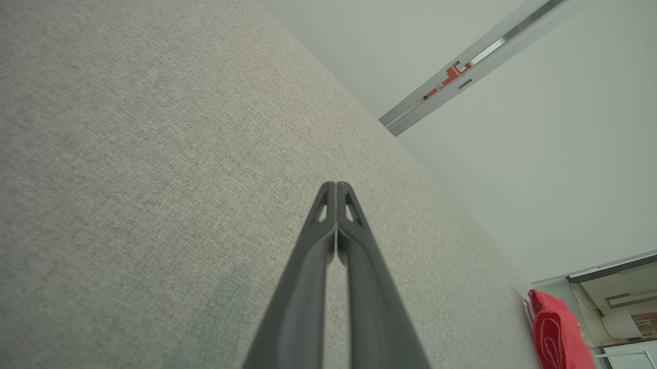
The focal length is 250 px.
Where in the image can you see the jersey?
(557, 333)

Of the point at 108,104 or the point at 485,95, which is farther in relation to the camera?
the point at 485,95

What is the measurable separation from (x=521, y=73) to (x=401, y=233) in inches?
23.16

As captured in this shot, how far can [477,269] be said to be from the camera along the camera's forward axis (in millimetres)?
369

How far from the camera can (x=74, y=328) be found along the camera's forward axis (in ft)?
0.320

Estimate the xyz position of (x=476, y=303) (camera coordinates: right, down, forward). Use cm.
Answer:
(18.8, 16.3, 31.3)

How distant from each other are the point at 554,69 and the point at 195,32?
0.748 meters

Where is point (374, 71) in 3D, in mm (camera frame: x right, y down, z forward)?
(123, -279, 669)

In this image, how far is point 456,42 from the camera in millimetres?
587

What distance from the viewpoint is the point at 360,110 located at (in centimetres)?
38.6

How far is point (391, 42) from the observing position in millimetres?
617

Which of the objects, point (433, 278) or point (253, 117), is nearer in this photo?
point (253, 117)

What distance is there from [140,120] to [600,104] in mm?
913

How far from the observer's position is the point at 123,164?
0.135 meters

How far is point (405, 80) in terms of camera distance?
66.7cm

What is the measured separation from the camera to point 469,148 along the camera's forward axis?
73.4 cm

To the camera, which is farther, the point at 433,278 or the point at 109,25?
the point at 433,278

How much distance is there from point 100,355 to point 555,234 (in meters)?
1.193
